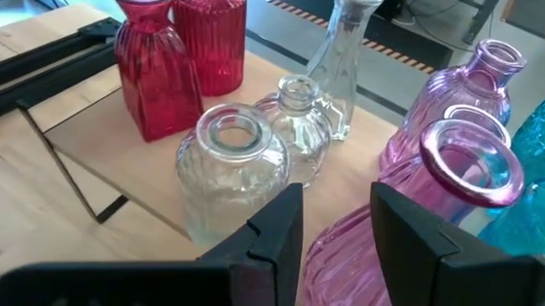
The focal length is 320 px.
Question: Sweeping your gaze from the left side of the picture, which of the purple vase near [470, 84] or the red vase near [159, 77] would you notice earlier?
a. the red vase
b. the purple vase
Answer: a

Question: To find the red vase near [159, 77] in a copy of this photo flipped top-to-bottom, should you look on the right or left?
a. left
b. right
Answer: a

